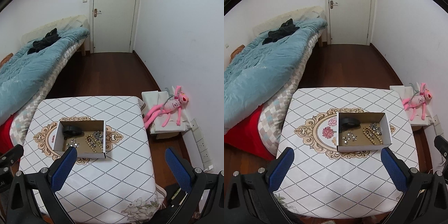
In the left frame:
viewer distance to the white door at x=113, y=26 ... 5.3 feet.
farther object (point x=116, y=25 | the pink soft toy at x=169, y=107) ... Point x=116, y=25.
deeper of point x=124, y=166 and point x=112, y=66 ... Point x=112, y=66.
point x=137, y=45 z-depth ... 6.0 feet.
